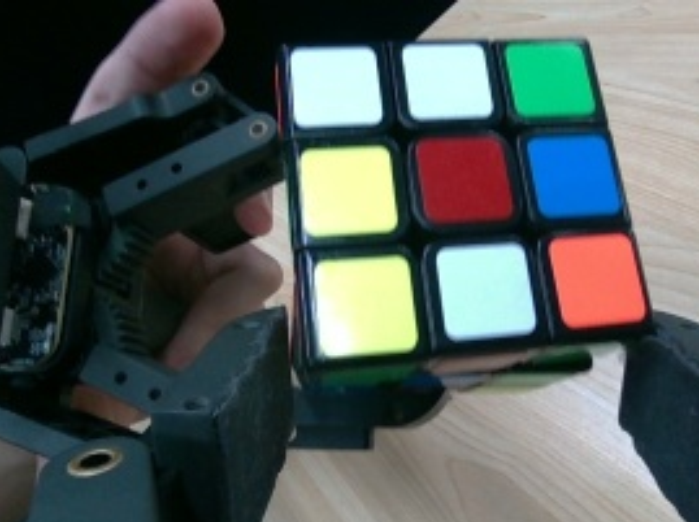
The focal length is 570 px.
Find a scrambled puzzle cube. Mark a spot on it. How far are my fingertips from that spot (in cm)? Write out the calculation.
Where the fingertips would meet: at (456, 344), depth: about 11.2 cm
Scrambled puzzle cube: at (469, 268), depth: about 10.6 cm
Forward = object depth - fingertip depth = 10.6 - 11.2 = -0.6 cm
Right of the fingertips: about 0.2 cm
Down from the fingertips: about -1.5 cm
Straight-line distance = sqrt(forward^2 + right^2 + down^2) = sqrt((-0.6)^2 + 0.2^2 + (-1.5)^2) = 1.6 cm
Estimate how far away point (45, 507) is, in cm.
5.7
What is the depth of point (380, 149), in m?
0.109
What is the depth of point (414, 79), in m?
0.113
